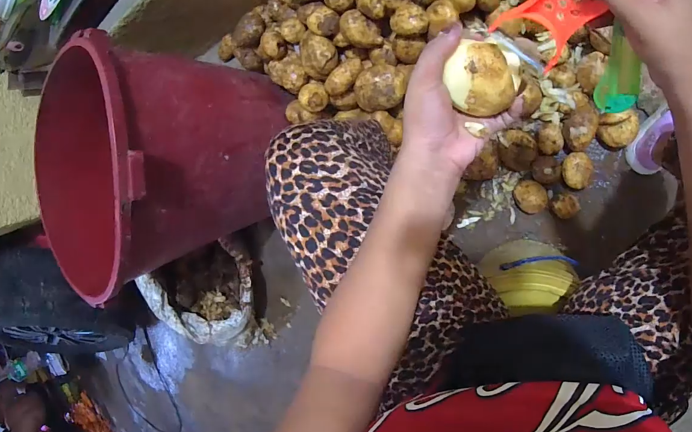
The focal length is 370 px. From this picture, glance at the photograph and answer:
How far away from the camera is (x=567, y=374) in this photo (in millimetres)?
218

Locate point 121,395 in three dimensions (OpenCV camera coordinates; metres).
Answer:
(-1.319, 0.956, 1.642)

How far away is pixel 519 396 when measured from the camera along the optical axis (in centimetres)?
21.5

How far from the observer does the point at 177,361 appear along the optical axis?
127.8 centimetres

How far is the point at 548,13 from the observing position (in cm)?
20.4

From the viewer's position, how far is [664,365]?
23.4cm

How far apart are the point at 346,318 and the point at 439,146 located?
6.28 inches

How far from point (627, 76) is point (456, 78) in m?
0.134

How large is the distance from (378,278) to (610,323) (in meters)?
0.228

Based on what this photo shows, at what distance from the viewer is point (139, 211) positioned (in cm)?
43.6

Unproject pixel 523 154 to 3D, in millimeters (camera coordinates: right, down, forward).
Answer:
(325, -120, 630)

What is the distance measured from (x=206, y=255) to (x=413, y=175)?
2.924 ft

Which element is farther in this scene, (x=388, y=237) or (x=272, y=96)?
(x=272, y=96)

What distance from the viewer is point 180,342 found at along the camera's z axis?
48.74 inches

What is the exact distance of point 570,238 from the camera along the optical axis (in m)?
0.664

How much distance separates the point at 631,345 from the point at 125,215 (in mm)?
580

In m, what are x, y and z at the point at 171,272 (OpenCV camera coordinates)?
(-0.509, 0.153, 0.988)

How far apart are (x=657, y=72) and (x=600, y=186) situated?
55.5 centimetres

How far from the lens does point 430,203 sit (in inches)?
11.40
